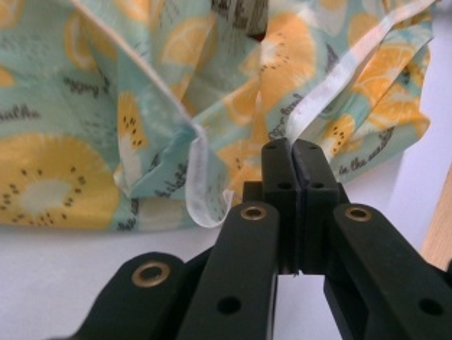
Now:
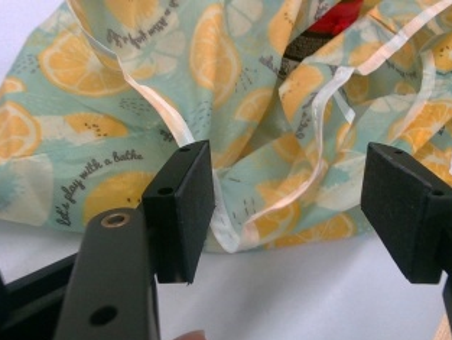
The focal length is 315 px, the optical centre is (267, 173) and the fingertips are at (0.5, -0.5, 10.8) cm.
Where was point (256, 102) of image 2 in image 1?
[188, 38]
